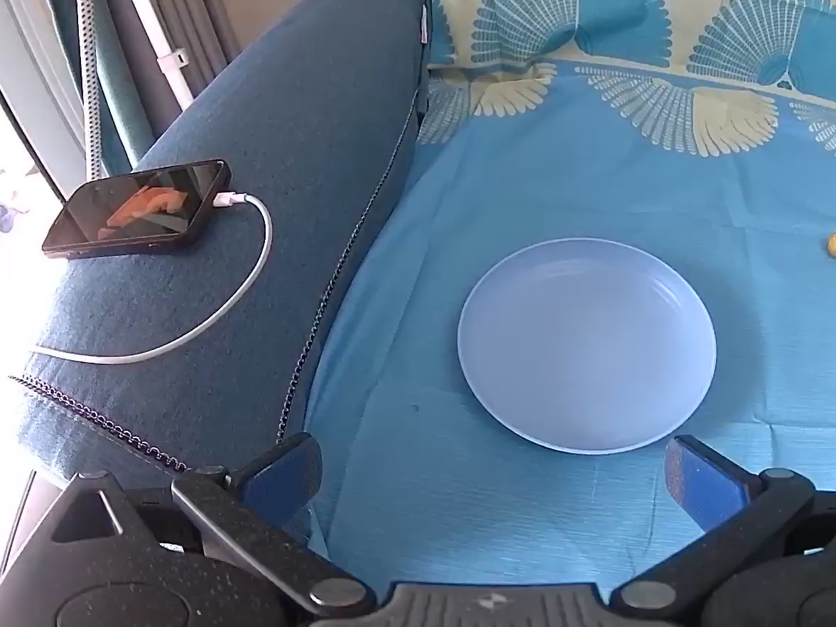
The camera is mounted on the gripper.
Q: Someone wants to drag the phone to the empty pale blue plate at pixel <587, 344>. Do they drag it right or left in the picture?
A: Right.
Q: Looking from the phone in the image, is the empty pale blue plate at pixel <587, 344> up or down?
A: Down.
Q: I'm curious, is the empty pale blue plate at pixel <587, 344> wider than 20 inches? (Y/N)
A: N.
